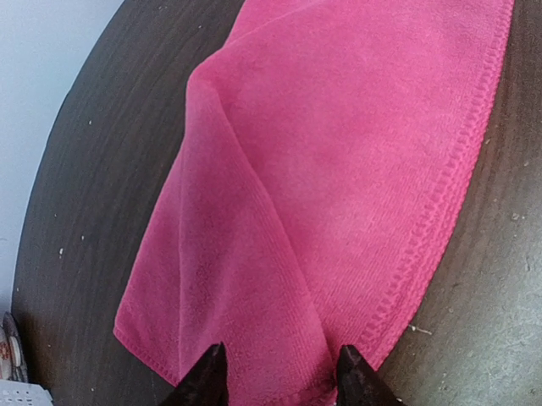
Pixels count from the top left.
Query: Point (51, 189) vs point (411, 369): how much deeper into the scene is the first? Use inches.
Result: About 6.6 in further away.
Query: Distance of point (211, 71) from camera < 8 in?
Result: yes
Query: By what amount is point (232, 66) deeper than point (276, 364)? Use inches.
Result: Point (232, 66) is farther by 1.6 in.
